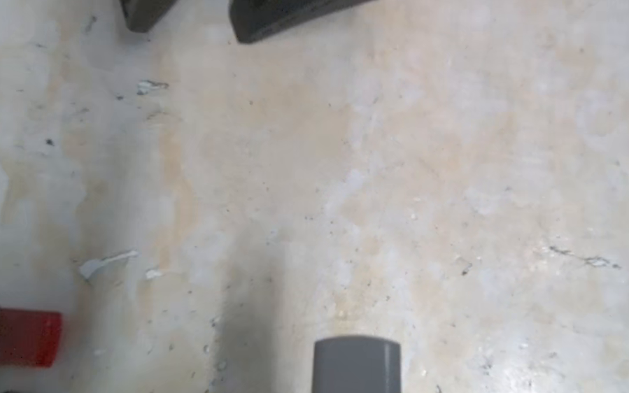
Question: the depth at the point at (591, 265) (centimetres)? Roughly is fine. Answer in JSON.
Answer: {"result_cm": 16}

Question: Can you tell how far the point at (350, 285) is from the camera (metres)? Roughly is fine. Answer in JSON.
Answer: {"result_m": 0.16}

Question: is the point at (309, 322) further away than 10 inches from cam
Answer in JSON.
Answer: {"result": false}

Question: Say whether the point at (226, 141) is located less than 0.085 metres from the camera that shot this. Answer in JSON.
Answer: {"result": false}

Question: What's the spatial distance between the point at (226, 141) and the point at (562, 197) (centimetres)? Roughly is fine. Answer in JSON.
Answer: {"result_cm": 13}

